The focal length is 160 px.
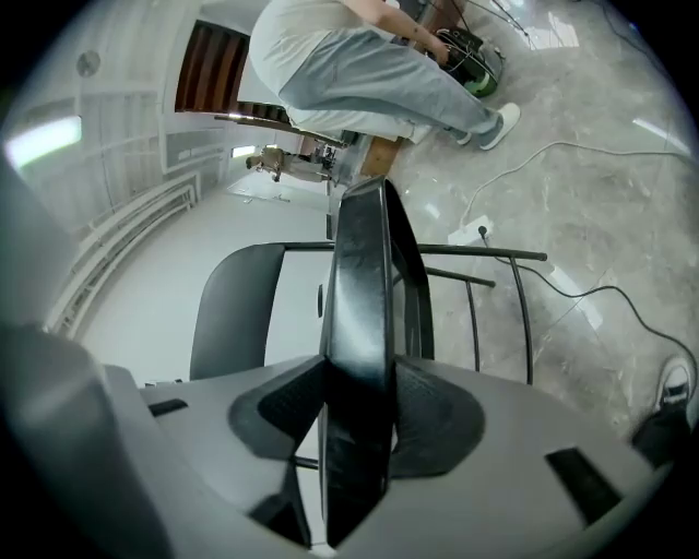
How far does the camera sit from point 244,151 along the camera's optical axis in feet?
9.258

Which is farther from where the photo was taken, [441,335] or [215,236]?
[215,236]

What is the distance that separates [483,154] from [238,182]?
4000mm

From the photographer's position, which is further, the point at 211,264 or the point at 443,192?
the point at 211,264

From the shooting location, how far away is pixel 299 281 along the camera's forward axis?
158.7cm

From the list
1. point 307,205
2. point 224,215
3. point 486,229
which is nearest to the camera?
point 486,229

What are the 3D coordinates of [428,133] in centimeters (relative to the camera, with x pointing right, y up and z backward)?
(59.6, 111.1, -96.7)

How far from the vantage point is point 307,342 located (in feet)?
3.872

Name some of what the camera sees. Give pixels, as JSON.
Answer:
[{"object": "backrest", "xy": [236, 311]}, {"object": "cable", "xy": [611, 287]}, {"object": "bystander", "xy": [362, 75]}, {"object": "seat", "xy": [364, 273]}]

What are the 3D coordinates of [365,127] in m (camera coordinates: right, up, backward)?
(0.109, 1.189, -1.038)

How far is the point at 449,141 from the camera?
30.40 inches

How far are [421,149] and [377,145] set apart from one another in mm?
517

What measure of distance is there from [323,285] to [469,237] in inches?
36.43

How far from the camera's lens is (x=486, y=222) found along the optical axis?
56.6 centimetres

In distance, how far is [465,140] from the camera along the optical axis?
24.90 inches

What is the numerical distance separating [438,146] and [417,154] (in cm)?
26.0

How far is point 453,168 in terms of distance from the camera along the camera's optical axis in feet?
2.475

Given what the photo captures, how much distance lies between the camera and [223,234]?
168.3cm
